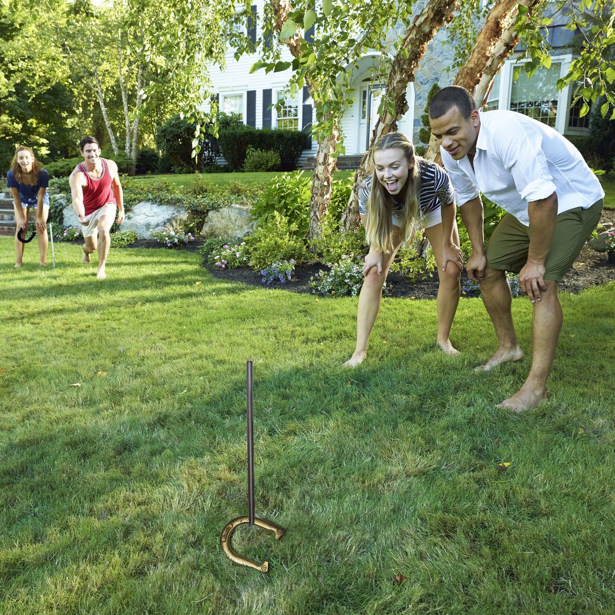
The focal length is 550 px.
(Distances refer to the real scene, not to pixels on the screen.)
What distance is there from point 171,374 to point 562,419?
8.45 ft

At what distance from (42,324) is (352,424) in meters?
3.67

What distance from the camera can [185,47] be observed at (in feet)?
18.7

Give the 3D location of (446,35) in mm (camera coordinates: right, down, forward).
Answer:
(3772, -7386, 14828)

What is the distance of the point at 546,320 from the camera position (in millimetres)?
3090

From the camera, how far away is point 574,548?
203 centimetres

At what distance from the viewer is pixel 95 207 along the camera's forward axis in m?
7.30

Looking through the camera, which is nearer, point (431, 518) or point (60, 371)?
point (431, 518)

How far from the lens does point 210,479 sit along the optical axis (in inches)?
103

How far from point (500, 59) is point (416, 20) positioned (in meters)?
1.04

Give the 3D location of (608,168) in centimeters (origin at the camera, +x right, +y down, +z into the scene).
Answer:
(751, -345, 1358)

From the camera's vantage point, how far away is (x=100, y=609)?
1.84 metres

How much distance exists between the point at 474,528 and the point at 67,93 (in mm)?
30027

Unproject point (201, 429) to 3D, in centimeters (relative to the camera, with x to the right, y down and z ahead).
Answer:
(-60, 69, 310)

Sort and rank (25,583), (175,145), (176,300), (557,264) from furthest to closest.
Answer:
1. (175,145)
2. (176,300)
3. (557,264)
4. (25,583)

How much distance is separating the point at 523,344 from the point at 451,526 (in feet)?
7.98

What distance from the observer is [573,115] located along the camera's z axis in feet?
49.8

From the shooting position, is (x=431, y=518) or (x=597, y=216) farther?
(x=597, y=216)

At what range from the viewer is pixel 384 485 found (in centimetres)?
252

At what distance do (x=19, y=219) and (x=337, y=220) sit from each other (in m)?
4.70

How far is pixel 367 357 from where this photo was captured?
13.4 ft

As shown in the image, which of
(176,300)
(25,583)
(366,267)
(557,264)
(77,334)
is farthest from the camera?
(176,300)

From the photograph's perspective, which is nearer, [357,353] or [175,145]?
[357,353]
